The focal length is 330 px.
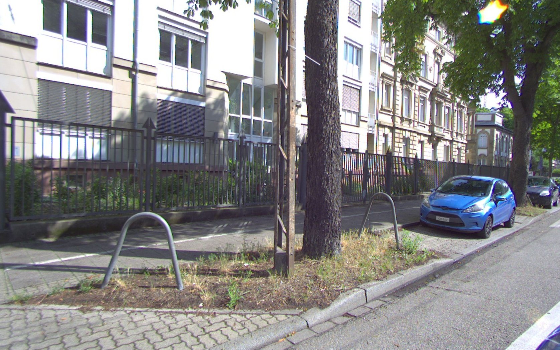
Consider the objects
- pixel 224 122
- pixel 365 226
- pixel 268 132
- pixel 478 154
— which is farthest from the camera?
pixel 478 154

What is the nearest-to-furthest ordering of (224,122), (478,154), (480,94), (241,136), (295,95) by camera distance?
(295,95)
(241,136)
(480,94)
(224,122)
(478,154)

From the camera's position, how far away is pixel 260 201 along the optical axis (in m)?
9.76

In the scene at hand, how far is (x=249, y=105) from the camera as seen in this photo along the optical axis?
17.0 metres

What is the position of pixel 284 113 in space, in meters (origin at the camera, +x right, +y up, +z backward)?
(0.06, 0.77, -4.27)

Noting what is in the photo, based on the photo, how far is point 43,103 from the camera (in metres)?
10.9

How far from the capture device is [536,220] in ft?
36.2

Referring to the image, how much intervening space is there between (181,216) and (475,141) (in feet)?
125

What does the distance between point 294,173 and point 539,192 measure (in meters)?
16.0

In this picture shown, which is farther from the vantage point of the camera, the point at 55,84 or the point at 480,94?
the point at 480,94

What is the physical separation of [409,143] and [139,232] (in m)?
25.3

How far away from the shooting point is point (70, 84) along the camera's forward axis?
37.2ft

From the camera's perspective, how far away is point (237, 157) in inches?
347

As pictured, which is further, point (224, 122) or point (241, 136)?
point (224, 122)

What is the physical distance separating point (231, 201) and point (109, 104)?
670 cm

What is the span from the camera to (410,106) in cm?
2758

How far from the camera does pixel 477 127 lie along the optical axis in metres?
45.5

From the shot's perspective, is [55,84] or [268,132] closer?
[55,84]

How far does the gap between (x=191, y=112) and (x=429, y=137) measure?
2404 cm

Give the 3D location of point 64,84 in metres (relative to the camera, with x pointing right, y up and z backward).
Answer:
(-7.13, 2.87, -11.23)

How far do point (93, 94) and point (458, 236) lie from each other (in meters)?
12.3

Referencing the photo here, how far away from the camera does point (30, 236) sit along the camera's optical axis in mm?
5812

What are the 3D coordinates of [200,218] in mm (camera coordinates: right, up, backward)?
(-1899, -995, -7985)
